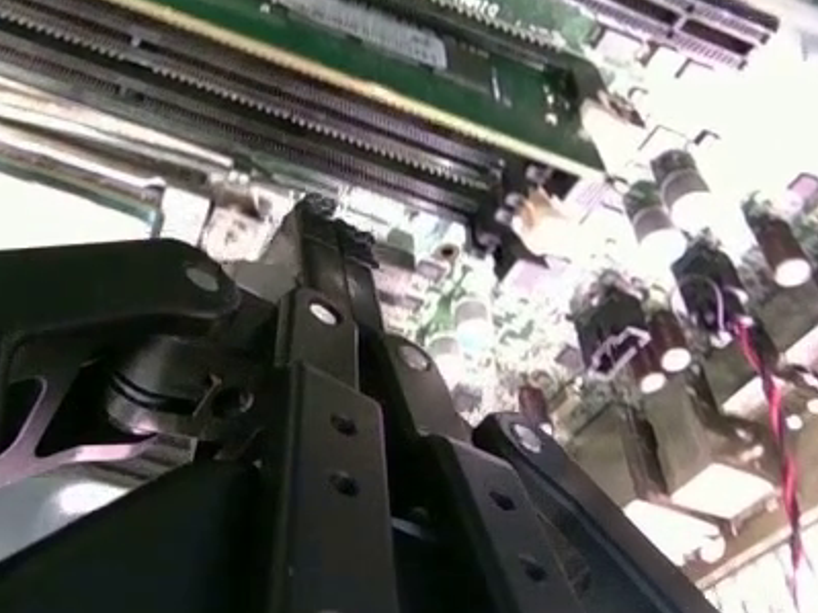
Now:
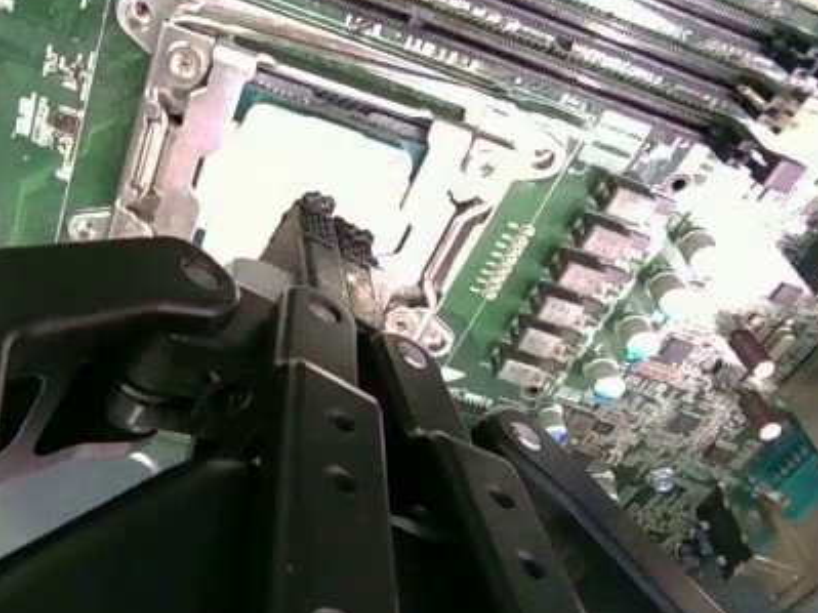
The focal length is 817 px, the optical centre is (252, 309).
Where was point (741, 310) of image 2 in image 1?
[528, 369]
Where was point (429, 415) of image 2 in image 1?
on the gripper
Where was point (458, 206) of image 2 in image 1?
hidden
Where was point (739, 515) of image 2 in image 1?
hidden
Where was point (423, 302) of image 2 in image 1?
hidden
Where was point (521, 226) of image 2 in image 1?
hidden
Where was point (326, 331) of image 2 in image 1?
on the gripper
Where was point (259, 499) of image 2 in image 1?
on the gripper
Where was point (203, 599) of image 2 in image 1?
on the gripper
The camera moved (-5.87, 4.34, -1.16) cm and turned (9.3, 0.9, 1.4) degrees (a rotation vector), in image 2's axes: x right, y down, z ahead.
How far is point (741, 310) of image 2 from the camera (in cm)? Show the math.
In image 1: (528, 369)
Lens distortion: small
Corrected for the turn = (528, 369) rotated by (-9.3, -0.9, -1.4) degrees = (523, 498)
Disparity in x = 523 − 741 = -218 px
Pixels from centre = 523 − 252 = 271 px
Depth = (focal length × move right − pixels from centre × move ahead) ÷ disparity = (817 × (-5.87) − 271 × (-1.16)) ÷ (-218) = (-4795.79 − (-314.36)) ÷ (-218) = -4481.43 ÷ (-218) = 20.6 cm
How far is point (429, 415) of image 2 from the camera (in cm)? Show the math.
In image 1: it moves with the camera, so can't triangulate
Estimated depth ≈ 11.0 cm
